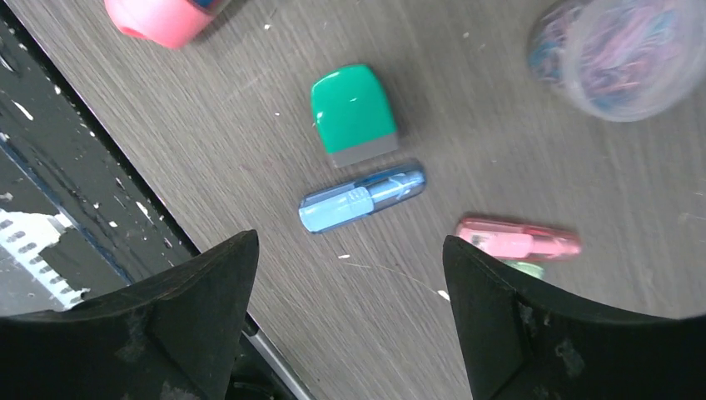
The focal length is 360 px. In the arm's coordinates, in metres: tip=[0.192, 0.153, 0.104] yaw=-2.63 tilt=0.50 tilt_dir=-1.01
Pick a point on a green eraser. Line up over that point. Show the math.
Green eraser: pixel (354, 120)
Where the gripper would land: (354, 172)
Offset right in the picture ~ 0.000 m
Offset up in the picture ~ 0.038 m
Picture right, in the arm's axes = (cos(yaw), sin(yaw)) = (cos(-2.63), sin(-2.63)) = (-0.872, -0.490)
Picture up, in the arm's axes = (-sin(yaw), cos(yaw)) = (0.490, -0.872)
Move = offset right * picture right + offset up * picture up = 0.000 * (-0.872, -0.490) + 0.038 * (0.490, -0.872) = (0.019, -0.033) m
Target = tip + move = (0.192, 0.153) + (0.019, -0.033) = (0.211, 0.120) m
Distance to move = sqrt(0.019**2 + (-0.033)**2) = 0.038 m
Already lined up (within 0.02 m)? 0.038 >= 0.02, so no
